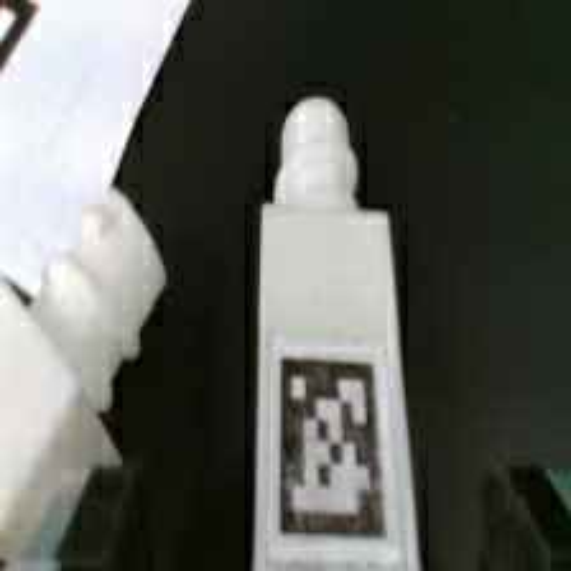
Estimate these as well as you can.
[request] camera to point (401, 258) distance pls
[reply] 0.130m
[request] Measure the straight-line distance from point (205, 460) to point (174, 391).
[reply] 0.014m
[request] How far back from the lens is point (556, 67)?
[reply] 0.161m
[request] point (205, 460) further from lens than point (276, 508)
[reply] yep
[request] what depth is point (75, 457) at
[reply] 0.076m
[request] checking depth order, point (149, 90) or point (174, 391) nearer the camera?
[reply] point (174, 391)
